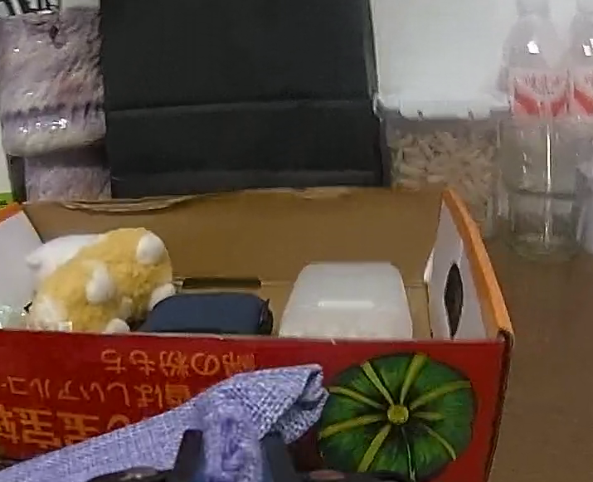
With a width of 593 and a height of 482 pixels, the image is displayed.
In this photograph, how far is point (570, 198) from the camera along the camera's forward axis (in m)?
0.490

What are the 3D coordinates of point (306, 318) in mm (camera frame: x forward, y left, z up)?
(301, -5, -38)

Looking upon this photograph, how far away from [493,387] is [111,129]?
1.561 feet

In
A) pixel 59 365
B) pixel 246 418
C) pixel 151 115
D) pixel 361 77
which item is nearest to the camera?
pixel 246 418

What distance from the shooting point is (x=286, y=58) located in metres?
0.527

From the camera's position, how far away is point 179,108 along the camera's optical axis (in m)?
0.561

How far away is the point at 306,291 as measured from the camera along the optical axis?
1.089 ft

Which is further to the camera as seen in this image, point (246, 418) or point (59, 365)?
point (59, 365)

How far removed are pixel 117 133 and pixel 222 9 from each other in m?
0.158

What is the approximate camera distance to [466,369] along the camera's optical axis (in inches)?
8.03

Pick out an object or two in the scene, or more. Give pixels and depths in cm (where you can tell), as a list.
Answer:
- purple knitted cloth (140,447)
- red cardboard box (396,388): 20.9 cm

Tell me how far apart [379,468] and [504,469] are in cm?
6.2

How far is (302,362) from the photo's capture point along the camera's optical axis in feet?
0.688

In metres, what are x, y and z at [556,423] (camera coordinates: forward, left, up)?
(0.270, -0.127, -0.084)

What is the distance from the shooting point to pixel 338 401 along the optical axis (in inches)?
8.41

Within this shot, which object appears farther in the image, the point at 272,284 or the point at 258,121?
the point at 258,121

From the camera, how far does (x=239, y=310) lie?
0.338 m

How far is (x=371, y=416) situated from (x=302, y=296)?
0.121 metres
